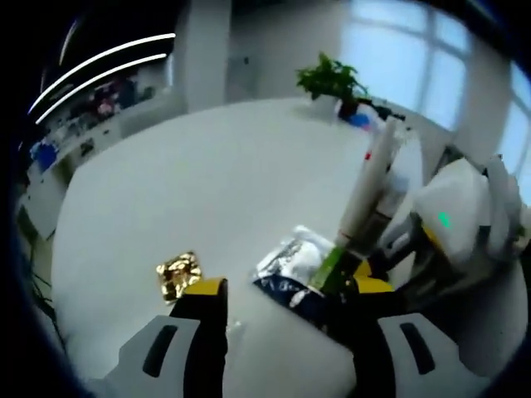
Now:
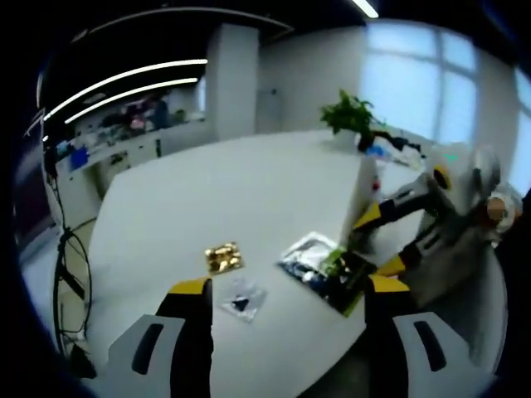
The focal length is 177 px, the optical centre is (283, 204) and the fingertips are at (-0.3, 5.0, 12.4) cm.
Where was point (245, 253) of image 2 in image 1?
[207, 267]
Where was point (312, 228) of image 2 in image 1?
[295, 223]
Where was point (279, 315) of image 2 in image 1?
[263, 358]
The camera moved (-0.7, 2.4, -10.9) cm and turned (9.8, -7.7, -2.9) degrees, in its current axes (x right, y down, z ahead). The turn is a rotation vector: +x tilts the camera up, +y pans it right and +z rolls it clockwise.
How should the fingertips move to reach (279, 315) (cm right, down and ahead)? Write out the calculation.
In image 1: (263, 358)
Lens distortion: too large to triangulate
Depth by eye ≈ 21.2 cm
Right of the camera ≈ -0.6 cm
Down from the camera ≈ 15.6 cm
Offset = (right, down, depth) - fingertips = (-0.6, 15.6, 21.2) - (-0.3, 5.0, 12.4) = (-0.3, 10.6, 8.8) cm
Between the fingers? no
